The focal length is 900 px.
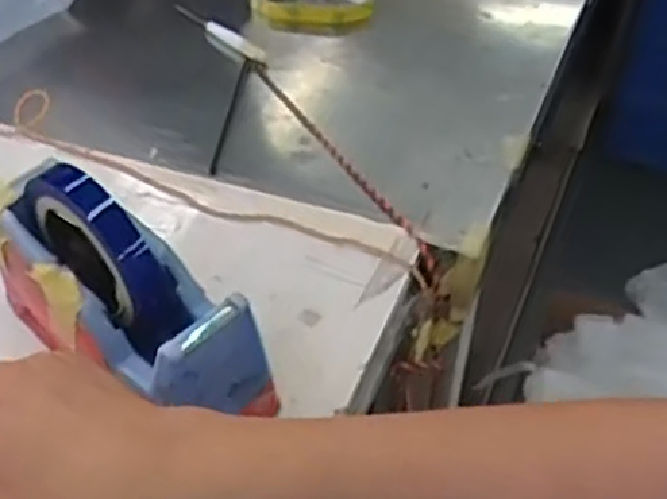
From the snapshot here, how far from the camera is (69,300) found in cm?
49.0

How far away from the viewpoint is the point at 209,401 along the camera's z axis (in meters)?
0.474

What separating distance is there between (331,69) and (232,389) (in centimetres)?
37.5

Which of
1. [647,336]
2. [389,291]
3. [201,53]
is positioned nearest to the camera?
[389,291]

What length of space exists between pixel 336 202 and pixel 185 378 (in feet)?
1.515

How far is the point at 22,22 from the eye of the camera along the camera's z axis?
829 mm

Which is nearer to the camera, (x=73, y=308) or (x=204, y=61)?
(x=73, y=308)

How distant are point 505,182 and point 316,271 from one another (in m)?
0.161

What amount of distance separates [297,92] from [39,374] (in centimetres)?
40.2

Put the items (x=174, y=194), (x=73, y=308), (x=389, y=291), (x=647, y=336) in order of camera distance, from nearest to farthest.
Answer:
1. (x=73, y=308)
2. (x=389, y=291)
3. (x=174, y=194)
4. (x=647, y=336)

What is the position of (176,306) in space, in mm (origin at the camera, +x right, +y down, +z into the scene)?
(-91, 33, 511)

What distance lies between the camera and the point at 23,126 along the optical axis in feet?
2.318

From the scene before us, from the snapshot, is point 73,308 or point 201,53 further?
point 201,53

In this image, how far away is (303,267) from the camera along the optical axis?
2.002 ft

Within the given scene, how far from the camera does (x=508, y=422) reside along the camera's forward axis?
0.434 m

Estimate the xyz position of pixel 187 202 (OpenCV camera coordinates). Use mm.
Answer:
(-108, -34, 658)

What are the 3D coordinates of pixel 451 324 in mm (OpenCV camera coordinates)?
(84, 55, 669)

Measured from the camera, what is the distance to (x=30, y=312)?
557 millimetres

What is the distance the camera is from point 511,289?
1419mm

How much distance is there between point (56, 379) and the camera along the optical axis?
1.342 ft

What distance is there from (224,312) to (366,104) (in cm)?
31.6

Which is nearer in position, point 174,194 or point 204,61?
point 174,194

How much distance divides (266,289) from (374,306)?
0.235 ft
